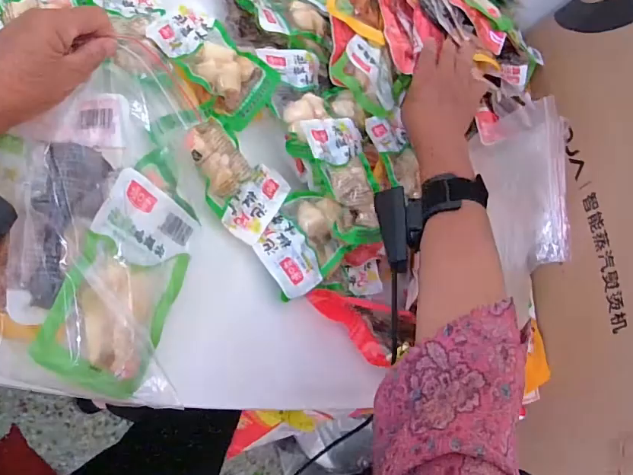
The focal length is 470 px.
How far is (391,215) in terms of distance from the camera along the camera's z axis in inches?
16.03

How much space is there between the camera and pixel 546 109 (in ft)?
1.715

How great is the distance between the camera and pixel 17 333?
22.0 centimetres

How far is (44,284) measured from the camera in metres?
0.241

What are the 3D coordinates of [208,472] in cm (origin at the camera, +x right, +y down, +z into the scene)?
(-12.8, 32.8, 58.0)

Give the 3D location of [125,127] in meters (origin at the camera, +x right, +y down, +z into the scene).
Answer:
(-0.131, -0.078, 0.301)

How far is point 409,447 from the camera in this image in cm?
26.9

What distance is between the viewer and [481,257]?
0.357m

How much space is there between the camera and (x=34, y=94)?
9.15 inches

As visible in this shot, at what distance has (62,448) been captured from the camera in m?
0.851

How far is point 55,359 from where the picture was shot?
0.232 metres
